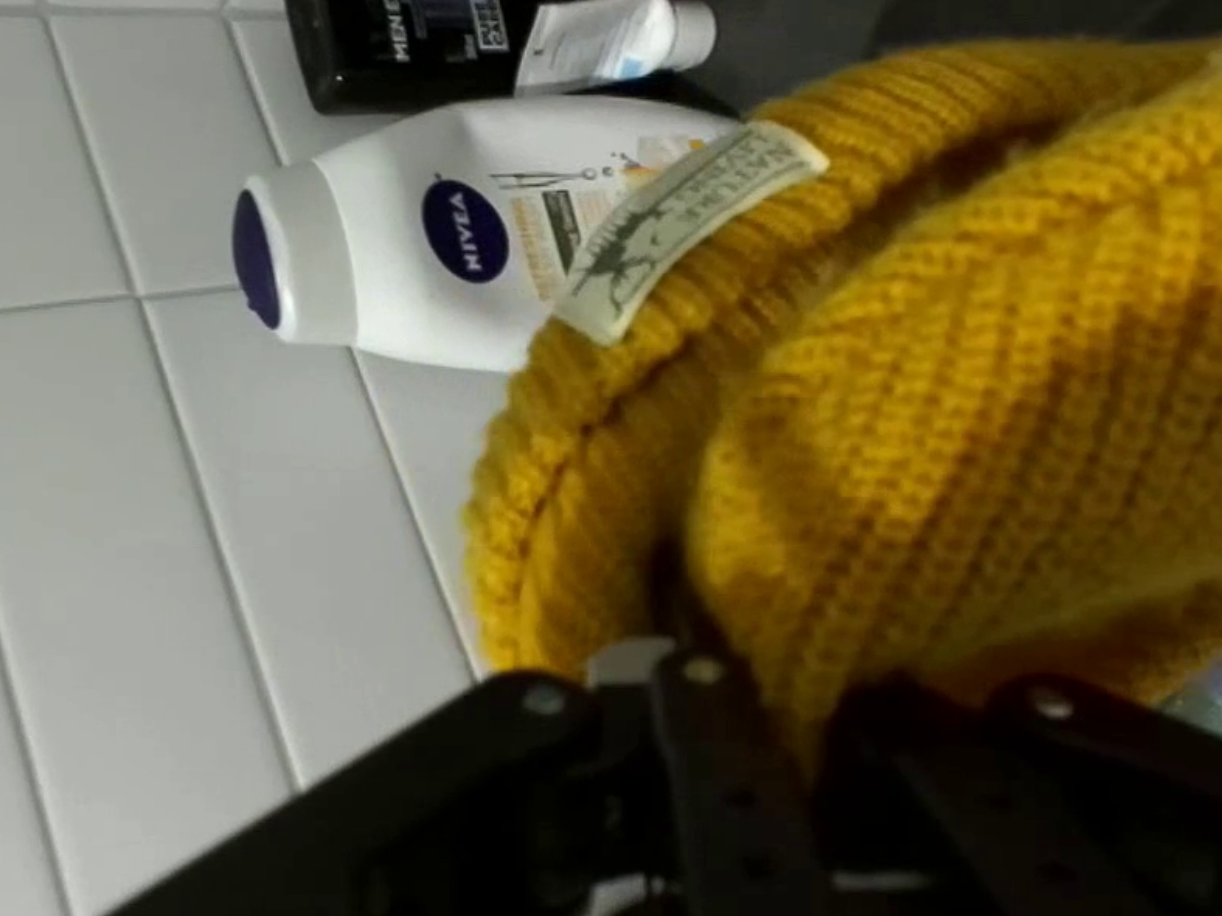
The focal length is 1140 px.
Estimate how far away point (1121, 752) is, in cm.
11.2
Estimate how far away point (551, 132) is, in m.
0.46
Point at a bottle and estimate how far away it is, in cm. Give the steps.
Pixel: (468, 238)
Endpoints: (478, 102), (492, 369)
Size in the image = √((492 − 478)² + (369 − 102)²) = 267 px
Actual size ≈ 10.7 cm
Depth = focal length × actual size / size in the image = 1140 × 10.7 / 267 = 45.7 cm
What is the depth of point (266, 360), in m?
0.44
